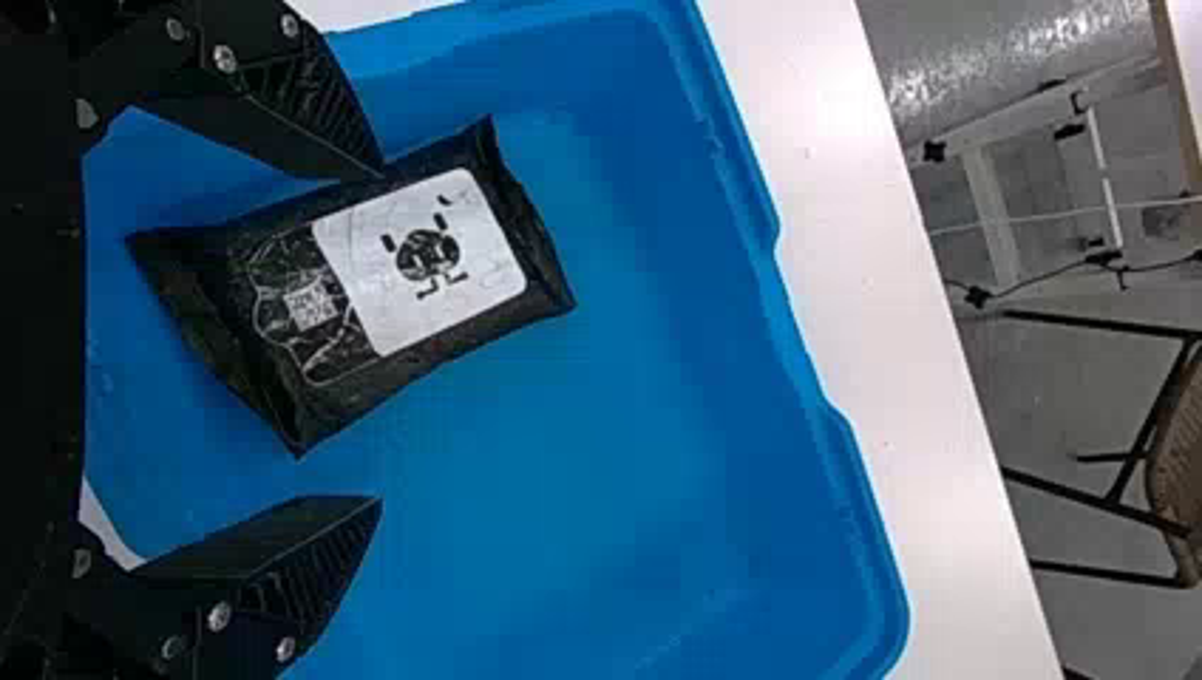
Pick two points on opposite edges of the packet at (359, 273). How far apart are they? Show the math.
True size ≈ 13.5 cm
Edge pixels: (199, 354), (524, 192)
Size in pixels = sqrt((524 - 199)^2 + (354 - 192)^2) = 363 px
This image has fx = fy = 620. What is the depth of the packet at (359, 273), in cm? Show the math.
Distance = focal length * true size / size in pixels = 620 * 13.5 / 363 = 23.1 cm
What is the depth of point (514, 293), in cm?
25.8
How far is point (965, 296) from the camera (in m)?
1.104
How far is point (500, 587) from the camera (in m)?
0.271
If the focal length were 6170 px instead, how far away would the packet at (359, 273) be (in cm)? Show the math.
Distance = focal length * true size / size in pixels = 6170 * 13.5 / 363 = 229.5 cm
